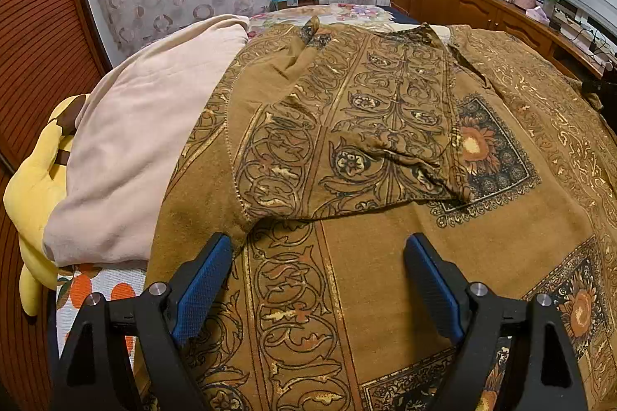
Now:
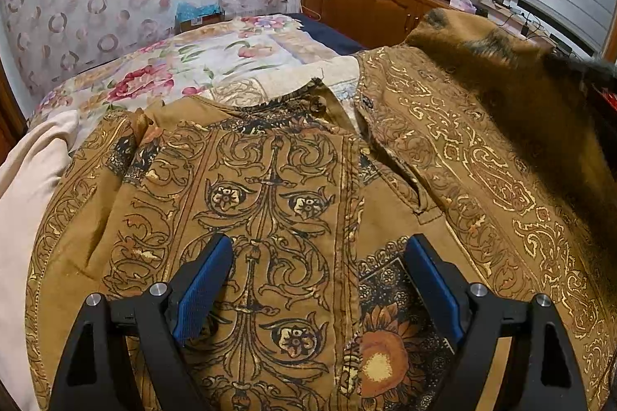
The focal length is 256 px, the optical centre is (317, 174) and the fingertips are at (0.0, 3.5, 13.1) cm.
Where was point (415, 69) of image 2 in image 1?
[488, 40]
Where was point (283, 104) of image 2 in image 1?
[406, 34]
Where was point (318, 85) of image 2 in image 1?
[427, 27]
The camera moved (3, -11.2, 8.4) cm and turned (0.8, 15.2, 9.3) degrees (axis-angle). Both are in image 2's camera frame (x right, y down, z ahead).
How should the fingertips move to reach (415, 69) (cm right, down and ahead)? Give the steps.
Match in image 1: (488, 40)
Lens distortion: too large to triangulate
Estimated depth ~ 24.4 cm
Right of the camera ~ 10.5 cm
Down from the camera ~ -11.2 cm
Offset = (right, down, depth) - fingertips = (10.5, -11.2, 24.4) - (0.0, 3.5, 13.1) = (10.5, -14.7, 11.3) cm
Would closing now pinch that exact spot? no
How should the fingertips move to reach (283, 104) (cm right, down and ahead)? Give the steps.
Match in image 1: (406, 34)
Lens distortion: too large to triangulate
Estimated depth ~ 17.3 cm
Right of the camera ~ -2.4 cm
Down from the camera ~ -4.9 cm
Offset = (right, down, depth) - fingertips = (-2.4, -4.9, 17.3) - (0.0, 3.5, 13.1) = (-2.4, -8.4, 4.2) cm
Would closing now pinch that exact spot? no
